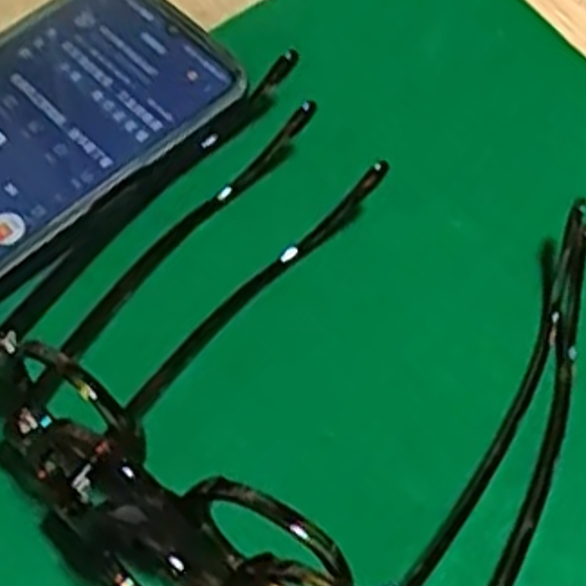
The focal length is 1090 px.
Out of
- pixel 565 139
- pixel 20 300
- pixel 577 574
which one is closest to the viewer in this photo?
pixel 577 574

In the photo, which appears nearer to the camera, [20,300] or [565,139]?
[20,300]

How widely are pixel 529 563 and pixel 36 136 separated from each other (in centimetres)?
20.1

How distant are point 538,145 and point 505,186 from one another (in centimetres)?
2.3

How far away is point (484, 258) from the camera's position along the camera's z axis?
0.352 m

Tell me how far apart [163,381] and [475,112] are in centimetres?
14.5

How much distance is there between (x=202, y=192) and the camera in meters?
0.359

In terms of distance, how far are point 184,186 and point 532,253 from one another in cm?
11.4

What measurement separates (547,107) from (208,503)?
188mm

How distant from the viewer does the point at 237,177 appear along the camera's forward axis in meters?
0.362

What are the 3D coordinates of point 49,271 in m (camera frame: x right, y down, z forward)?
(-0.077, -0.007, 0.344)

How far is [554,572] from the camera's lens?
1.006 ft

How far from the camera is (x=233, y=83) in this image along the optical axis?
373mm

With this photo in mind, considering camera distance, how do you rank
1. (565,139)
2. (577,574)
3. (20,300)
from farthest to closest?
1. (565,139)
2. (20,300)
3. (577,574)

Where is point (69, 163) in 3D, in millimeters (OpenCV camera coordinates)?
(-74, -43, 354)

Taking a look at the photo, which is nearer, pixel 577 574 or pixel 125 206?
pixel 577 574

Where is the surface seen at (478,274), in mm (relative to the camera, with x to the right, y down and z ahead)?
(58, -6, 350)

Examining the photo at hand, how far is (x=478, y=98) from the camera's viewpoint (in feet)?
1.254

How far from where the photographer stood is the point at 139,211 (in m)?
0.358

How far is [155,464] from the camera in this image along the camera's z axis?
31.0cm

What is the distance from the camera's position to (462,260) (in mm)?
352

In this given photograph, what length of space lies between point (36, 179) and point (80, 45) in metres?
0.057

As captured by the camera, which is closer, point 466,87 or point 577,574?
point 577,574
